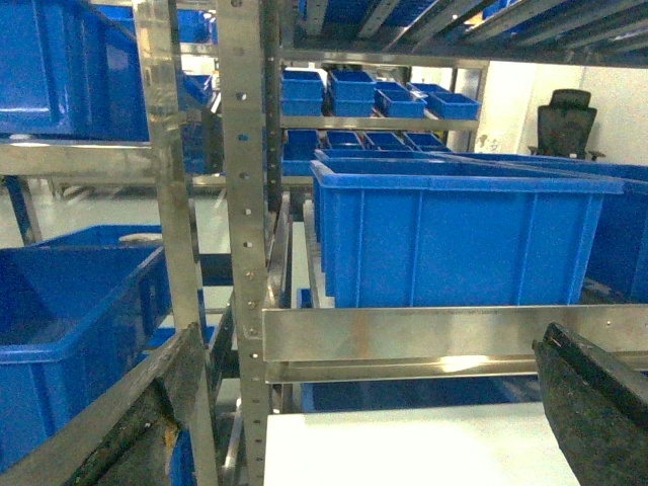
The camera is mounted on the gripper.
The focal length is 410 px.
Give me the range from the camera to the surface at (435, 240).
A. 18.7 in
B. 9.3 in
A
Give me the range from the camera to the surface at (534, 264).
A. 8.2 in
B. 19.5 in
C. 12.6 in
B
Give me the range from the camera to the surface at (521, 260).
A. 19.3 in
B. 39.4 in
A
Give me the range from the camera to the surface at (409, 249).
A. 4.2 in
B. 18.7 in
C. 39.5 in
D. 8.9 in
B
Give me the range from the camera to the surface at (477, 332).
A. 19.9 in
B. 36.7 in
A
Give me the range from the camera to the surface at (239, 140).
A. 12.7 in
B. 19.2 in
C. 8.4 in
B
